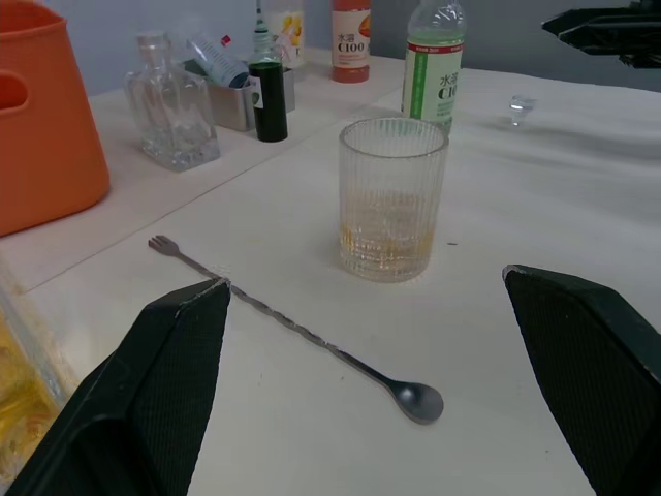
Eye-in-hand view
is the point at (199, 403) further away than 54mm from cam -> yep
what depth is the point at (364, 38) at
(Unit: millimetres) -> 636mm
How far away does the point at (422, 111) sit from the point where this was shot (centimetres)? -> 45.5cm
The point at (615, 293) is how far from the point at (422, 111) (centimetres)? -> 41.8cm
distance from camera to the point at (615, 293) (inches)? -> 2.9in
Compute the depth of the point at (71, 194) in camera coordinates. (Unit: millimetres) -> 348mm
